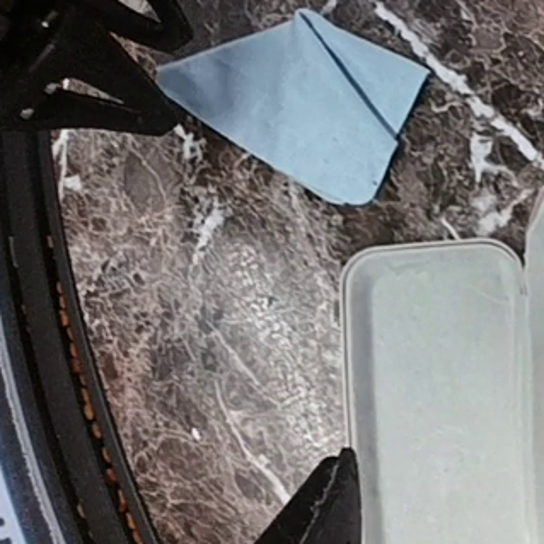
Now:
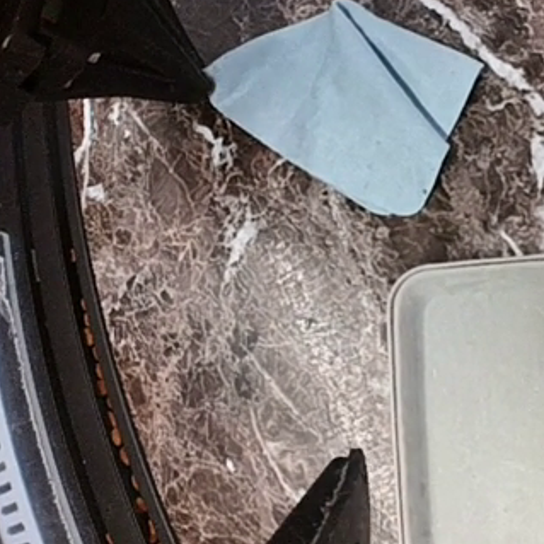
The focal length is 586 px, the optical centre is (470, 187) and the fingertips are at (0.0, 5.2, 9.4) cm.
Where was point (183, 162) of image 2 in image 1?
[156, 156]
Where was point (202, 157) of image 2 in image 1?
[173, 151]
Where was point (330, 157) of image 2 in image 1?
[291, 152]
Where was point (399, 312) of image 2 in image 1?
[351, 291]
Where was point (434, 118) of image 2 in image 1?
[384, 118]
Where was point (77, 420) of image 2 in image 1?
[52, 397]
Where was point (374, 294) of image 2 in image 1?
[328, 274]
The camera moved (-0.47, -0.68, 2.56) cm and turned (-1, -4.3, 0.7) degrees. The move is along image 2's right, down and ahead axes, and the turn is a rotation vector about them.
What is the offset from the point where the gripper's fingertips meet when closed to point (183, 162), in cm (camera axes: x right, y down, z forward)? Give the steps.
In image 1: (156, 156)
Lens distortion: too large to triangulate
Depth by eye ≈ 24.0 cm
Right of the camera ≈ -12.8 cm
Down from the camera ≈ -1.1 cm
Offset = (right, down, depth) - fingertips = (-12.8, -1.1, 24.0) - (0.0, 5.2, 9.4) = (-12.8, -6.3, 14.6) cm
Is that point where the fingertips would close? no
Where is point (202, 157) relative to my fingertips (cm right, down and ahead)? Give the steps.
In image 1: (173, 151)
Lens distortion: too large to triangulate
Depth by eye ≈ 23.8 cm
Right of the camera ≈ -11.7 cm
Down from the camera ≈ -1.3 cm
Offset = (right, down, depth) - fingertips = (-11.7, -1.3, 23.8) - (0.0, 5.2, 9.4) = (-11.7, -6.5, 14.4) cm
Is that point where the fingertips would close? no
